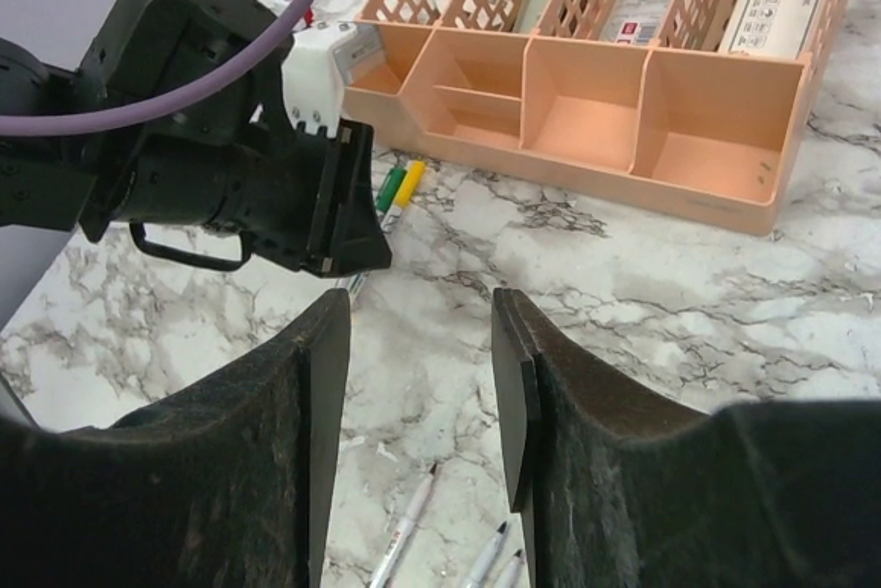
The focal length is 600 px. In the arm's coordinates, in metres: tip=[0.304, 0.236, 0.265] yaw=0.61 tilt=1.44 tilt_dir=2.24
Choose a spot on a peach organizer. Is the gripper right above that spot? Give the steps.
Peach organizer: pixel (674, 127)
Where the gripper would land: (607, 461)
Gap right in the picture ~ 0.081 m
Gap up in the picture ~ 0.205 m
Picture right, in the arm's axes = (cos(yaw), sin(yaw)) = (cos(0.61), sin(0.61)) = (0.820, 0.573)
Picture up, in the arm's axes = (-sin(yaw), cos(yaw)) = (-0.573, 0.820)
Move = gap right * picture right + gap up * picture up = 0.081 * (0.820, 0.573) + 0.205 * (-0.573, 0.820) = (-0.051, 0.215) m
Goal = tip + move = (0.304, 0.236) + (-0.051, 0.215) = (0.253, 0.451) m
Distance to move = sqrt((-0.051)**2 + 0.215**2) = 0.221 m
Lined up (within 0.02 m)? 0.221 >= 0.02, so no
